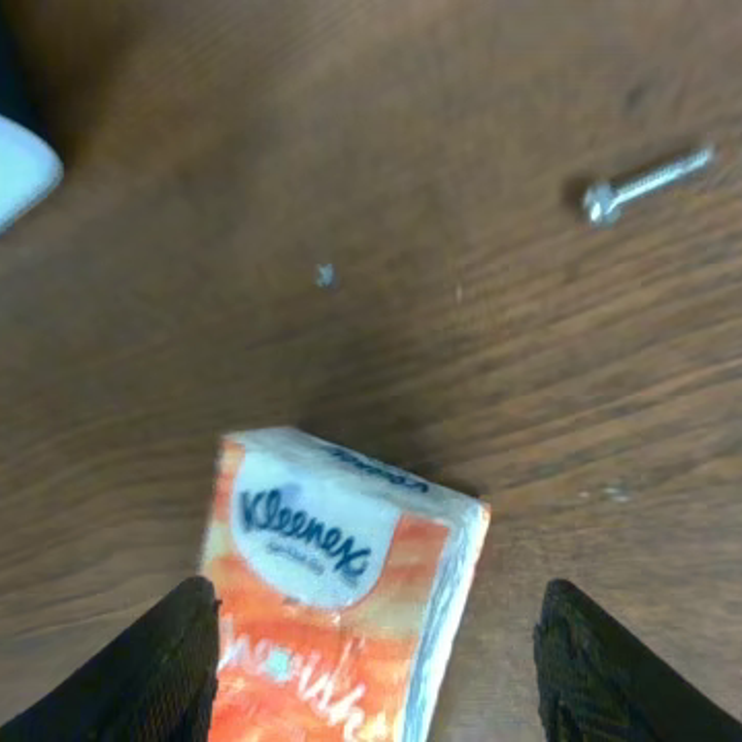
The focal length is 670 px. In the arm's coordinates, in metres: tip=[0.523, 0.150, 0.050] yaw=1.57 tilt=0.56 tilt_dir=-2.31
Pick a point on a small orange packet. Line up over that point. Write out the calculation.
Small orange packet: pixel (343, 545)
Where the gripper would land: (427, 561)
Error right in the picture ≈ -0.016 m
Error up in the picture ≈ 0.001 m
Picture right, in the arm's axes = (cos(yaw), sin(yaw)) = (cos(1.57), sin(1.57)) = (0.001, 1.000)
Picture up, in the arm's axes = (-sin(yaw), cos(yaw)) = (-1.000, 0.001)
Move = error right × picture right + error up × picture up = -0.016 × (0.001, 1.000) + 0.001 × (-1.000, 0.001) = (-0.001, -0.016) m
New position = tip + move = (0.523, 0.150) + (-0.001, -0.016) = (0.522, 0.134) m
Length of the move = √((-0.001)² + (-0.016)²) = 0.016 m
Lined up before the move (within 0.02 m)? 0.016 < 0.02, so yes
